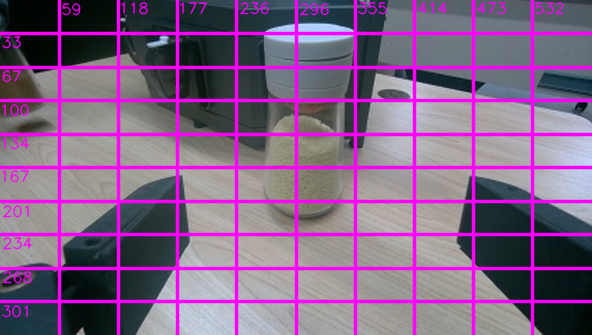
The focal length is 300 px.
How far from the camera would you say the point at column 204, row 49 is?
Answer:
Roughly 12.7 in.
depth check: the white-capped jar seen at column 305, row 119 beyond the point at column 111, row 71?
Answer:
Nope.
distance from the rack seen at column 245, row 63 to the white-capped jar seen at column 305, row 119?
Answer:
Roughly 4.7 in.
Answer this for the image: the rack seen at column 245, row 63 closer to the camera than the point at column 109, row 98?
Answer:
Yep.
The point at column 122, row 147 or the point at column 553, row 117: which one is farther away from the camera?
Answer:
The point at column 553, row 117.
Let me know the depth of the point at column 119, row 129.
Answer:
Roughly 15.7 in.
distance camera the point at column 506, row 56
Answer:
Roughly 51.7 in.
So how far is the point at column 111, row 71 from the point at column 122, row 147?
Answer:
Roughly 12.7 in.
